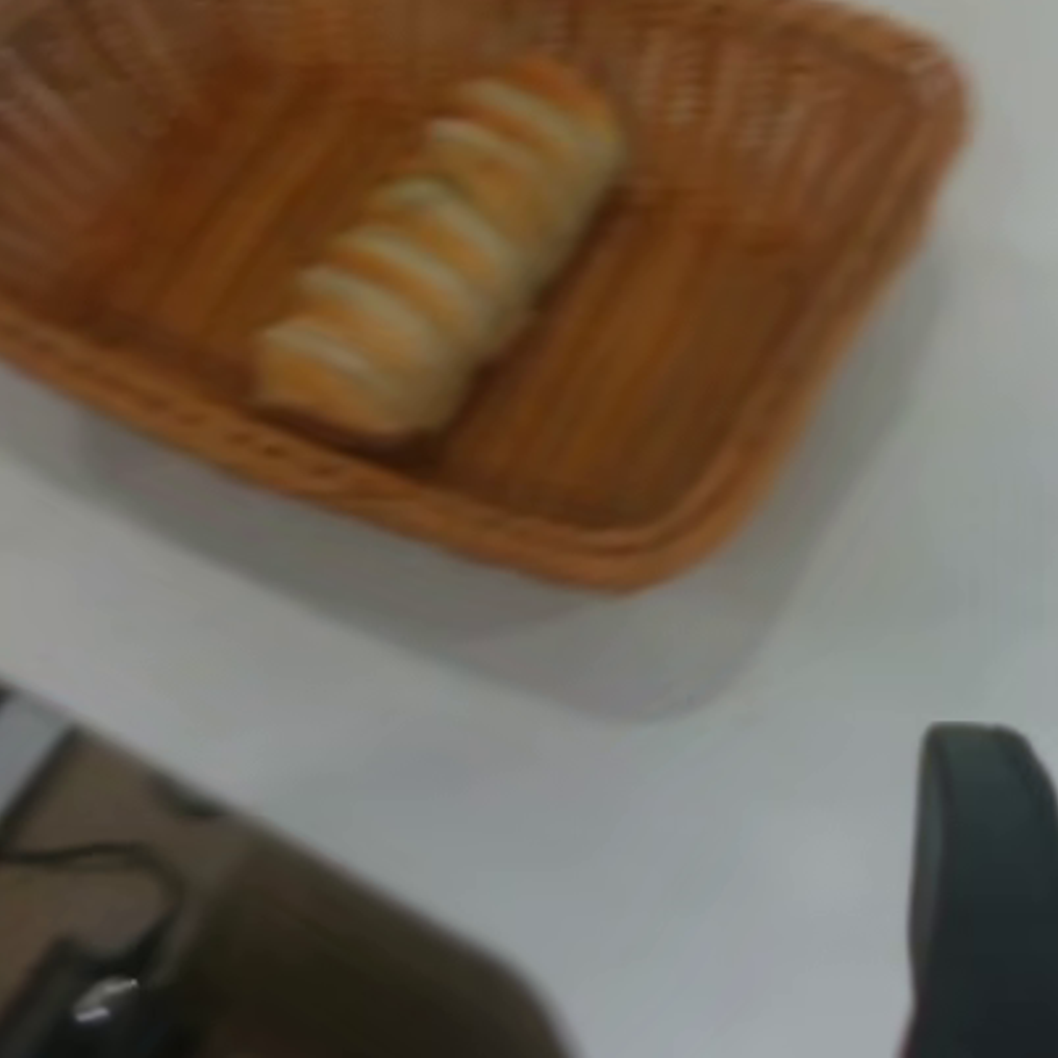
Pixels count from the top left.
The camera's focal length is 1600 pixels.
So how far is the bread at [440, 256] from the basket at [822, 190]?
4.8in.
Width of the bread at [440, 256] greater than 5in? Write 1 for yes and 0 for no.
0
How far does the bread at [440, 256] lie from the point of view of this shot?
18.5in.
What's the real length of the bread at [440, 256], longest dimension?
5.3in.
